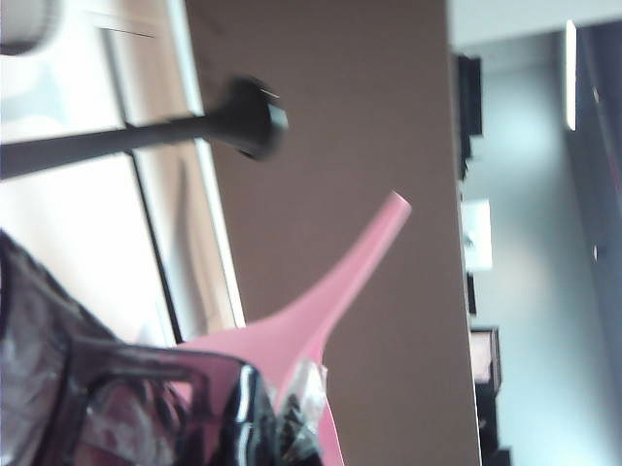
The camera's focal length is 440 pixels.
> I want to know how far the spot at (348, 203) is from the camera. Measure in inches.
Around 22.1 inches.
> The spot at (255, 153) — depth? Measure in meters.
0.281 meters from the camera.
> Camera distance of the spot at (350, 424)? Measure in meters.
Its depth is about 0.661 meters.
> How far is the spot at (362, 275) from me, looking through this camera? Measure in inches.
Its depth is about 15.9 inches.
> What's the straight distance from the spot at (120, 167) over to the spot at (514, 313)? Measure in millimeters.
Best guess: 4091 millimeters.
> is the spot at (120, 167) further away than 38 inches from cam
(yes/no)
no
